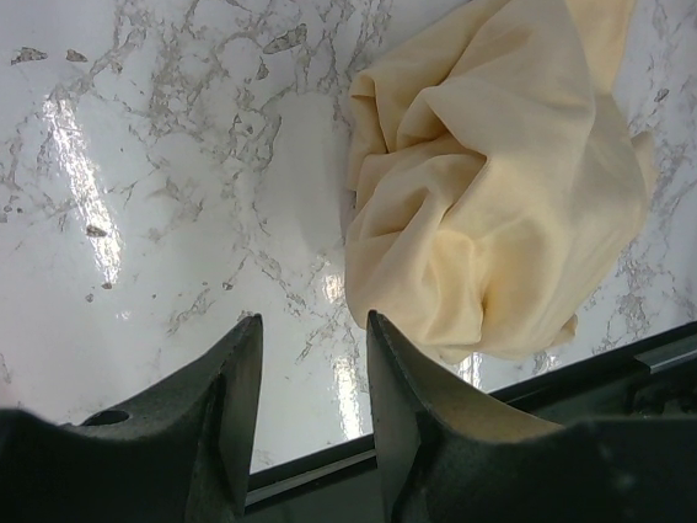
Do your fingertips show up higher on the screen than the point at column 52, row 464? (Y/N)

Y

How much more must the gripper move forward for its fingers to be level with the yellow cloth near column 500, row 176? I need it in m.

0.049

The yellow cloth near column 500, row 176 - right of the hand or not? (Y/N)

Y

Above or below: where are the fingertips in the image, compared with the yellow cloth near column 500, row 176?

below

